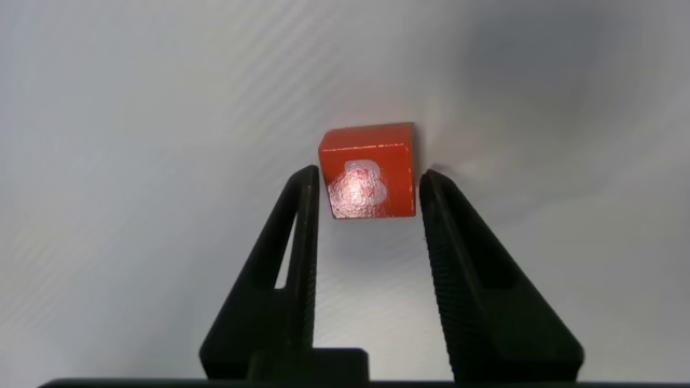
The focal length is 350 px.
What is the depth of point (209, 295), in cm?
17.9
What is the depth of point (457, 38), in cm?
10.7
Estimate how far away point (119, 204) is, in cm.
15.6
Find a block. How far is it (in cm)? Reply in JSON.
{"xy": [364, 152], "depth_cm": 11.3}
